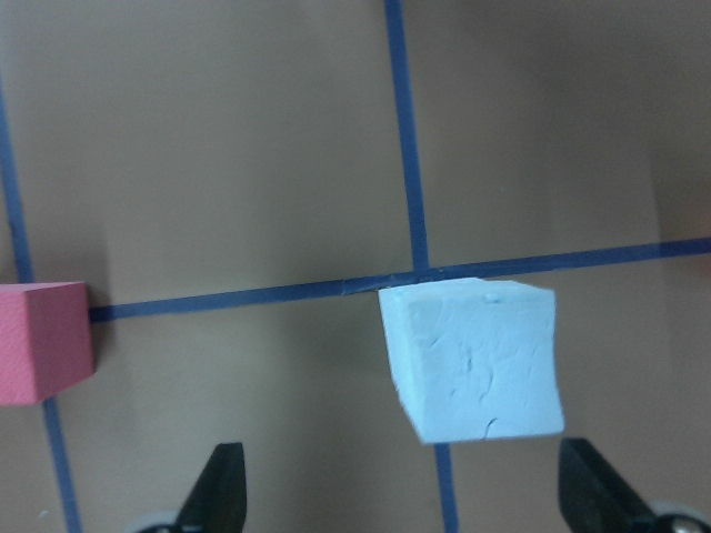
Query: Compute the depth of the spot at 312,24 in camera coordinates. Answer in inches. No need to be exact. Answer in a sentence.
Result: The camera is separated from the spot at 312,24 by 12 in.
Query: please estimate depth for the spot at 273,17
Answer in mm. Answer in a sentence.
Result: The spot at 273,17 sits 312 mm from the camera.
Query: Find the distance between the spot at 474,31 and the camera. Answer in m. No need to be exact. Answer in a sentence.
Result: The distance from the camera to the spot at 474,31 is 0.31 m.
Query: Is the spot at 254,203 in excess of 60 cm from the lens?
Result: no
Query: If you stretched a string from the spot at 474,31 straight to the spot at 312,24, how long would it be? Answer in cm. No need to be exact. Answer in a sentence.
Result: The 3D distance between the spot at 474,31 and the spot at 312,24 comes to 10 cm.
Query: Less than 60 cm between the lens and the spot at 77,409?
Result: yes
